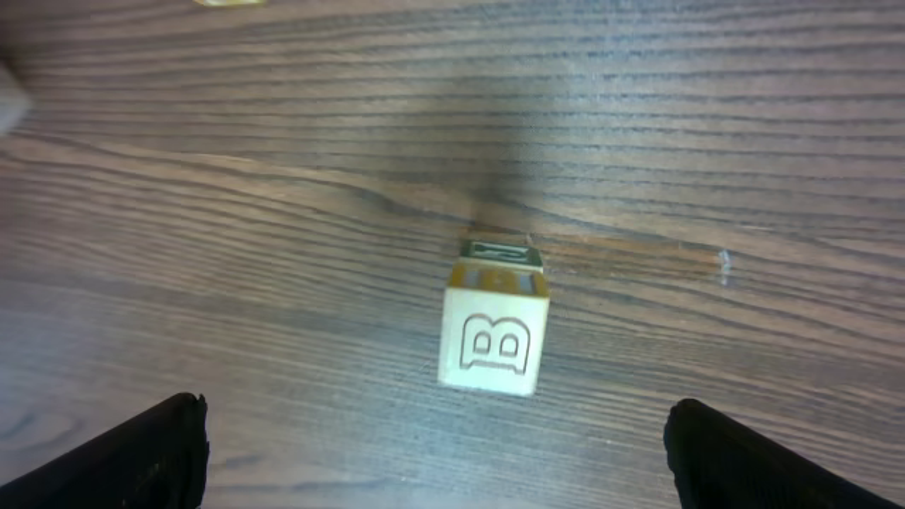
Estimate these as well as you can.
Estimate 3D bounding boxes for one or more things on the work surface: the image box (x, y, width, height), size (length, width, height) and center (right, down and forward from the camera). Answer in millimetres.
- white letter block: [438, 240, 111, 156], [34, 29, 92], [16, 12, 173] mm

